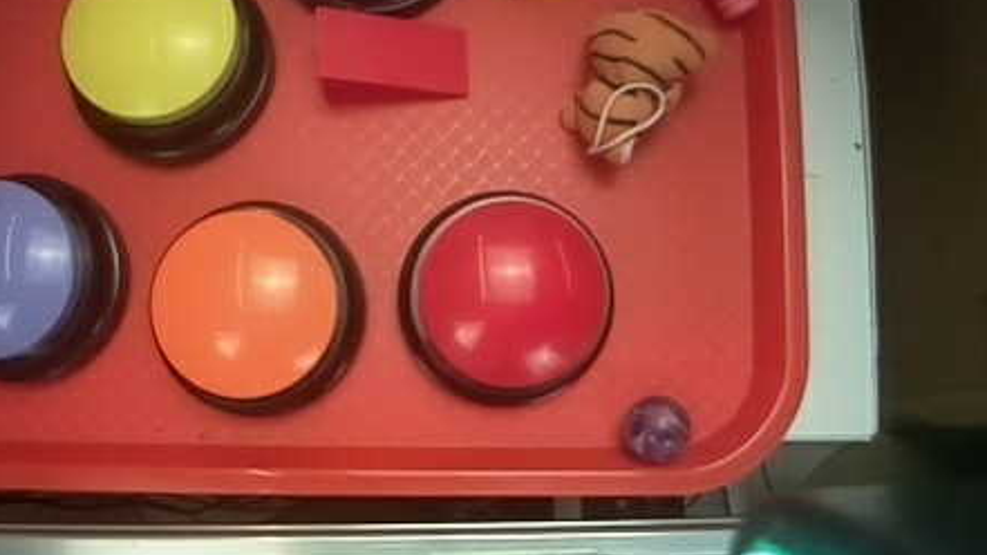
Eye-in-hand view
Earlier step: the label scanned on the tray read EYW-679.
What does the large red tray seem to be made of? The tray seems to be made of plastic.
how wide the tiger at pixel (632, 74) is? 2.3 in.
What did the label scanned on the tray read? It read EYW-679.
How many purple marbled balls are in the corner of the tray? There is one purple marbled ball.
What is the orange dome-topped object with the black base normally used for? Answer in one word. Pressing
